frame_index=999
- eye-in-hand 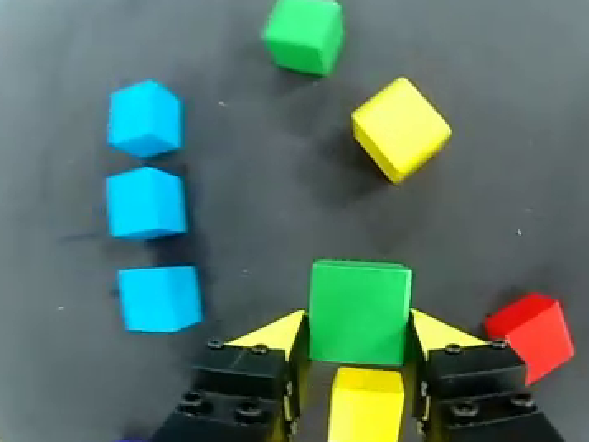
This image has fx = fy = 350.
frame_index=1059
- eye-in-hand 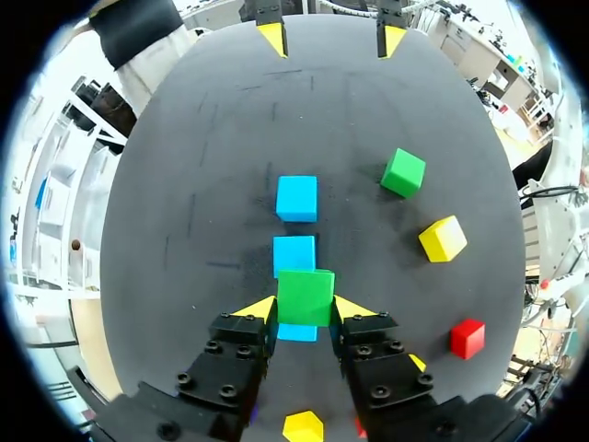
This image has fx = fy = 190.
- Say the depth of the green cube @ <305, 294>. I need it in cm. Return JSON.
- {"estimate_cm": 10.1}
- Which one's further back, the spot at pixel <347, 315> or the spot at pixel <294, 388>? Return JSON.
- {"estimate": "spot at pixel <294, 388>"}
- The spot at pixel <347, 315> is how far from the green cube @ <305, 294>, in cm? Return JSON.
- {"estimate_cm": 2.7}
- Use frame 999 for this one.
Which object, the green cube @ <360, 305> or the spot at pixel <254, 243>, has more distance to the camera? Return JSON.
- {"estimate": "spot at pixel <254, 243>"}
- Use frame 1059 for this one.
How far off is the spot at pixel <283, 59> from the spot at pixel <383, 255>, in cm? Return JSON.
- {"estimate_cm": 32.3}
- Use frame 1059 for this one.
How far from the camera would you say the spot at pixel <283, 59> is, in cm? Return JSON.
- {"estimate_cm": 23.0}
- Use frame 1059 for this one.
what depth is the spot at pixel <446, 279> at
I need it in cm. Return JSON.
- {"estimate_cm": 15.0}
